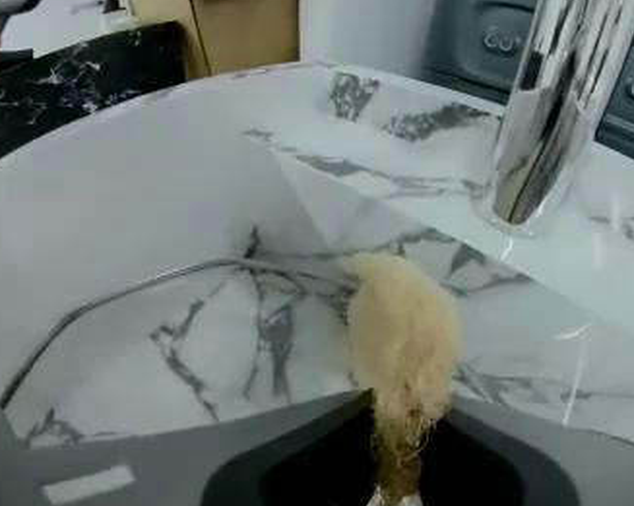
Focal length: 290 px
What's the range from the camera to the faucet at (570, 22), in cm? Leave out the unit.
6.4
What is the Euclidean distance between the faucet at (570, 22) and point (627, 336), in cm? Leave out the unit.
13.2
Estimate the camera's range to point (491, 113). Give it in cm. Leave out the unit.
14.6
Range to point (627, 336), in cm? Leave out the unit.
7.5
